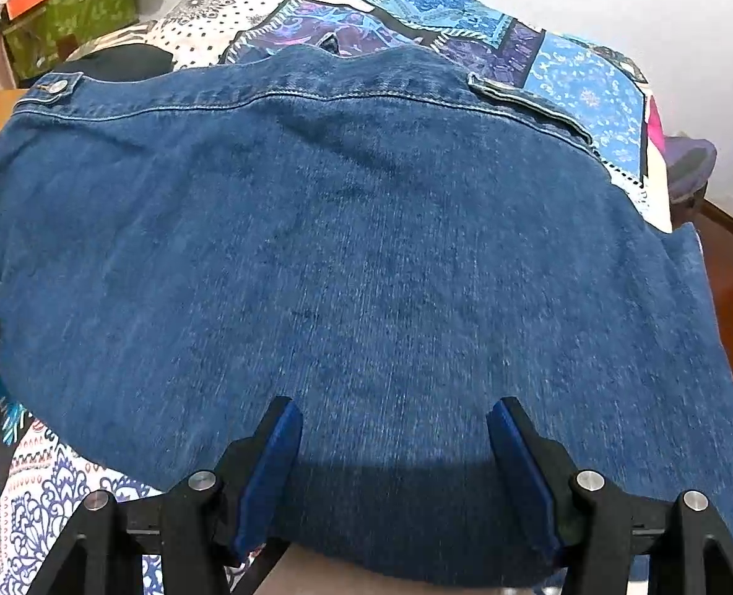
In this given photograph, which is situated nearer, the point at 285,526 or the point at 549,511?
the point at 549,511

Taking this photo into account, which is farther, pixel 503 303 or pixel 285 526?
pixel 503 303

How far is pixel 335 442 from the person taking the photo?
0.389 ft

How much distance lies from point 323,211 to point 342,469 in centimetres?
10.3

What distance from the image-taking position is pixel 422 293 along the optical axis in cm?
14.0

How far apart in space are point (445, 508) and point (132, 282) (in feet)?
0.526

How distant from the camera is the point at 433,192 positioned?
158 mm

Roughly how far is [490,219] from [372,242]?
0.051 meters

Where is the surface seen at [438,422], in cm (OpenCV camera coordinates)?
(2.3, 4.1, 11.9)

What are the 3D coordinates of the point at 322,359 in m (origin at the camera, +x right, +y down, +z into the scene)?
(-0.016, 0.022, 0.133)

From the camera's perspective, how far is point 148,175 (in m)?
0.172

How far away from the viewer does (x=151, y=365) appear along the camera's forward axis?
0.454 feet

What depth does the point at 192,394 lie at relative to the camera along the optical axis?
0.433 ft

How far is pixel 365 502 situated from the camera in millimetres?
110

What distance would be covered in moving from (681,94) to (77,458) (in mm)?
1714

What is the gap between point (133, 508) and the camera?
2.52 inches

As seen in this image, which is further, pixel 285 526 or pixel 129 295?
pixel 129 295
